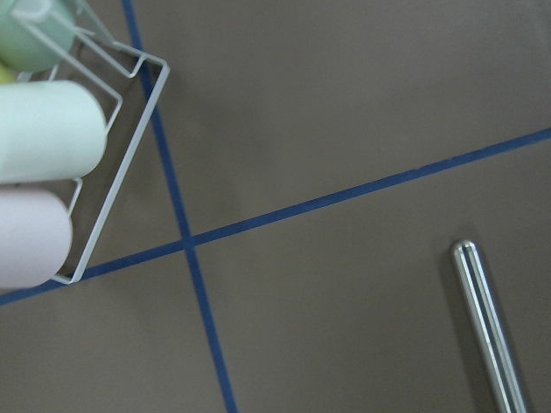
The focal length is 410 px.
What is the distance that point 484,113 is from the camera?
1.320 feet

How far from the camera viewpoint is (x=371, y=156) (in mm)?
400

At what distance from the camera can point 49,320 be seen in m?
0.390

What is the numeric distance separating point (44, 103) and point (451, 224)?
0.358 meters

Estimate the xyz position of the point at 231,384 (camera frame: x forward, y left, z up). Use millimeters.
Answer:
(382, 42, -168)

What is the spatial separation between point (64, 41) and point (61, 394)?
0.316m

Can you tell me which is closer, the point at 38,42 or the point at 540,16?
the point at 38,42

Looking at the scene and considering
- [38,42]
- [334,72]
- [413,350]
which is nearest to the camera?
[38,42]

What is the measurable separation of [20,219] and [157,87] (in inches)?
7.64

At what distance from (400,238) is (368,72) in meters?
0.169

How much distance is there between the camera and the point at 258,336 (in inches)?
15.19

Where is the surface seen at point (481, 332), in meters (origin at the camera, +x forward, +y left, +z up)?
(0.381, -0.194, -0.119)

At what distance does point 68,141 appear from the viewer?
0.286 meters

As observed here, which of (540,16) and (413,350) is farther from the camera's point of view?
(540,16)

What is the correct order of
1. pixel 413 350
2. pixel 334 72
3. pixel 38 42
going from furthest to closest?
pixel 334 72 → pixel 413 350 → pixel 38 42

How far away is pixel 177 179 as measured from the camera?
0.400 m

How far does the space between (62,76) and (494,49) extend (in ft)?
1.430

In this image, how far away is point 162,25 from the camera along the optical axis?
414mm

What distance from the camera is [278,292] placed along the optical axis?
38.9cm

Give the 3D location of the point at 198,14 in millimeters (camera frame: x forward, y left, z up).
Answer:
(415, 78, 196)

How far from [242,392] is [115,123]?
28.8 centimetres

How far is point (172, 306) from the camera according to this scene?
389 millimetres
